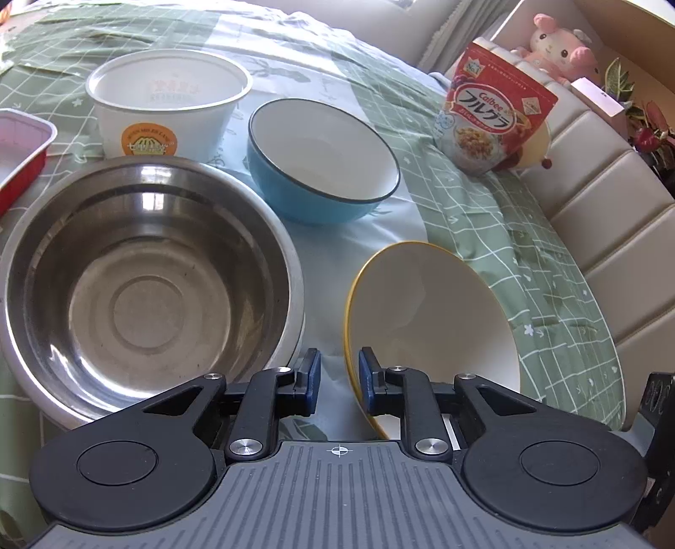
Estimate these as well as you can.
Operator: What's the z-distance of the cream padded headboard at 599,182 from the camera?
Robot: The camera is 562 millimetres from the cream padded headboard at 599,182.
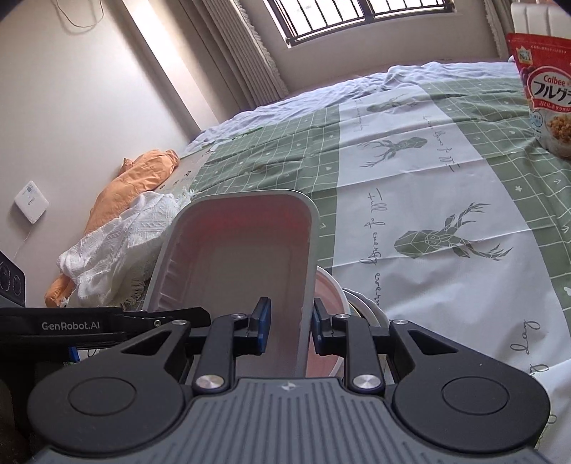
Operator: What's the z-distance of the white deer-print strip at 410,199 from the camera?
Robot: The camera is 397 millimetres from the white deer-print strip at 410,199.
